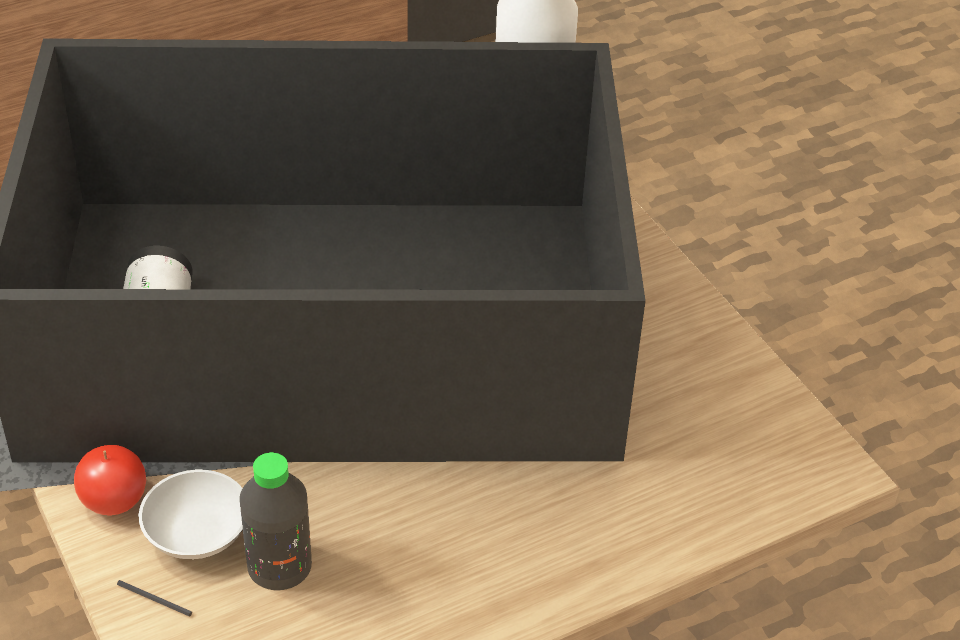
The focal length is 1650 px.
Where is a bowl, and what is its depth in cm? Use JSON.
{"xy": [192, 514], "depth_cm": 156.6}
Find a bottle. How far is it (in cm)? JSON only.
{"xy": [275, 525], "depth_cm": 144.5}
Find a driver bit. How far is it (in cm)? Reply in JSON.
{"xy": [154, 598], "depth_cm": 149.4}
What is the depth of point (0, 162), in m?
2.214
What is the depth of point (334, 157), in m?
1.847
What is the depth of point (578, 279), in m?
1.817
